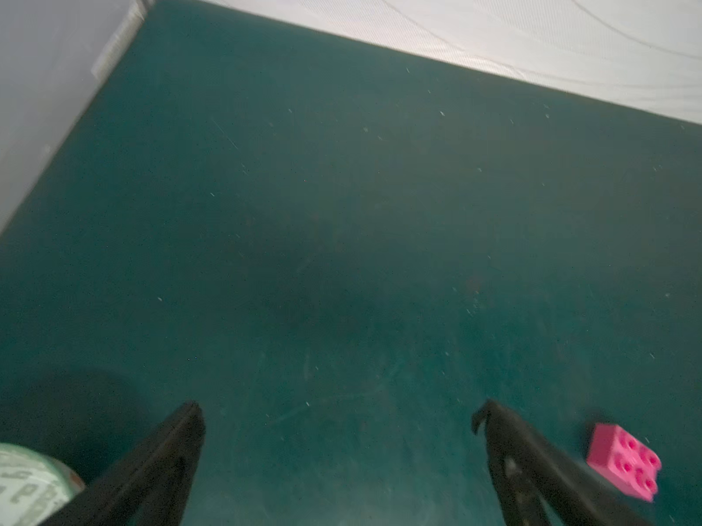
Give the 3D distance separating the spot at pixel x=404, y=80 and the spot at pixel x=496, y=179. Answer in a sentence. The distance of the spot at pixel x=404, y=80 from the spot at pixel x=496, y=179 is about 16.7 centimetres.
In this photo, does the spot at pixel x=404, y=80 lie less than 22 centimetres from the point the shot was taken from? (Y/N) N
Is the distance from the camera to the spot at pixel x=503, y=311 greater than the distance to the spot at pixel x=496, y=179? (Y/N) N
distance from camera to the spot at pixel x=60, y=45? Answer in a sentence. The estimated depth of the spot at pixel x=60, y=45 from the camera is 29.5 centimetres.
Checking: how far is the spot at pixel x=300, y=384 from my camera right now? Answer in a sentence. The spot at pixel x=300, y=384 appears at a camera distance of 22.3 centimetres.
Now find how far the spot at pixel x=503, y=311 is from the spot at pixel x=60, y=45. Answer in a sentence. From the spot at pixel x=60, y=45 to the spot at pixel x=503, y=311 it is 51.0 centimetres.
